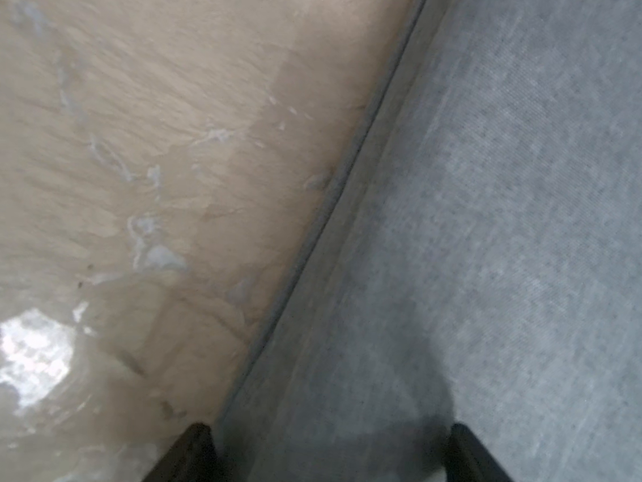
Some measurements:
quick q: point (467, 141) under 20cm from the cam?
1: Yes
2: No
1
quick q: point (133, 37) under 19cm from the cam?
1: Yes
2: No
1
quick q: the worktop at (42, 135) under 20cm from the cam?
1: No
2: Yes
2
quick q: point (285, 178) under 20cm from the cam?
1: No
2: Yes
2
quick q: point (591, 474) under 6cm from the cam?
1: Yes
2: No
2
